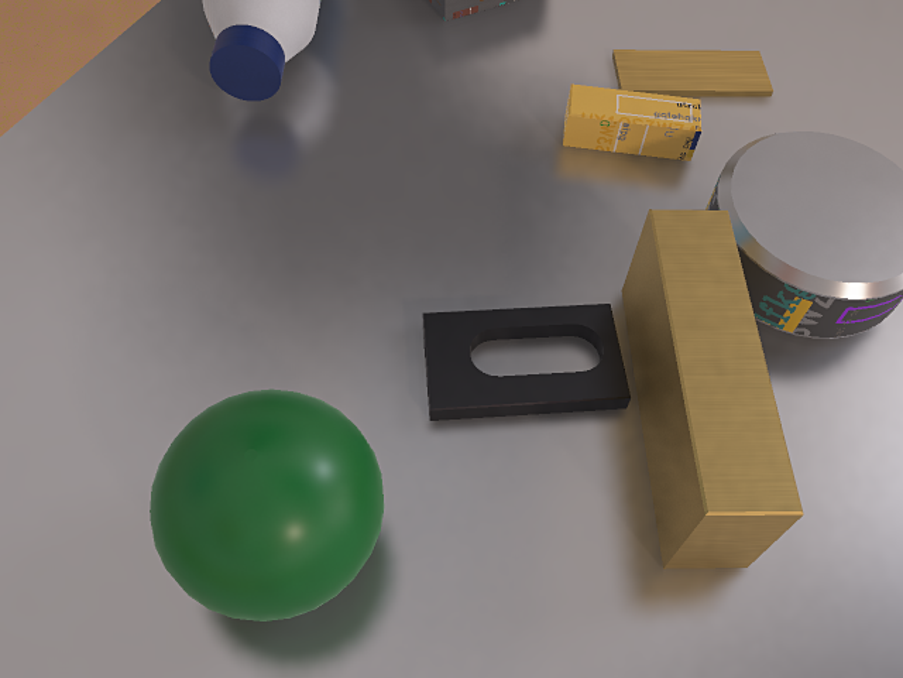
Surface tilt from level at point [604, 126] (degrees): 88
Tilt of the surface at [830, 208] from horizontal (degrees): 0
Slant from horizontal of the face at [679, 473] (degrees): 90
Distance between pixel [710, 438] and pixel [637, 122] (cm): 17
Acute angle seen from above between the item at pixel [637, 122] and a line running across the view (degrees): 7
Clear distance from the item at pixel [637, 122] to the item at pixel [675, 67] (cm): 2
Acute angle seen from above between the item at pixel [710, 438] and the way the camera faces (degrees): 3
